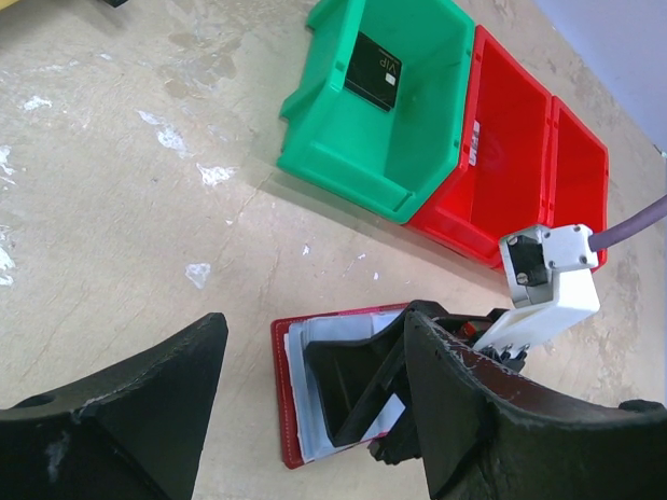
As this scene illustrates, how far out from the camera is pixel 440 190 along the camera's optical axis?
0.331 m

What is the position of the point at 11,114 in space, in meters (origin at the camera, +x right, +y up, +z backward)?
(-0.178, 0.075, -0.231)

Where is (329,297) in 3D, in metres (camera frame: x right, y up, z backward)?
(-0.003, -0.038, -0.332)

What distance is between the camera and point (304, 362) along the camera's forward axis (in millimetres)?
301

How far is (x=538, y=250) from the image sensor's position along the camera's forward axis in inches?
8.06

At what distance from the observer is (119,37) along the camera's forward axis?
26.7cm

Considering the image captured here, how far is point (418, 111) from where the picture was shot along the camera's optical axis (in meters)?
0.371

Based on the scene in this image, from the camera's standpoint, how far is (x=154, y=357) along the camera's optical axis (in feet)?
0.328

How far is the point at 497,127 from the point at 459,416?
43.0 cm

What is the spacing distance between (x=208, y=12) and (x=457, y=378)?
0.318m

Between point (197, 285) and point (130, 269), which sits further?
point (197, 285)

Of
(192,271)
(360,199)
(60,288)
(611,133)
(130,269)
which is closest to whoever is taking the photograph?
(60,288)

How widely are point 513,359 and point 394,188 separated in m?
0.152

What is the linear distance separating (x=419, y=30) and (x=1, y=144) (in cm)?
32.0

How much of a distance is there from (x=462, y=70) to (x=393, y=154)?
88 millimetres

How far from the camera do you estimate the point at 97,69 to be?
258 mm

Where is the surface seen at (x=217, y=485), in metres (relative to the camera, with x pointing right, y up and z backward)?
(-0.075, -0.152, -0.267)

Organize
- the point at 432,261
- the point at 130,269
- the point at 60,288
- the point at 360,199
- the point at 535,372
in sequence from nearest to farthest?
the point at 60,288 → the point at 130,269 → the point at 360,199 → the point at 432,261 → the point at 535,372

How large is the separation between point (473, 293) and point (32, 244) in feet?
1.223

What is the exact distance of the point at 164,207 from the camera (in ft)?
0.887

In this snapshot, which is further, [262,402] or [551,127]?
[551,127]

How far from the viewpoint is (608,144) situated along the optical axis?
0.660 metres

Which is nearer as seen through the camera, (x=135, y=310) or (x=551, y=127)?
(x=135, y=310)
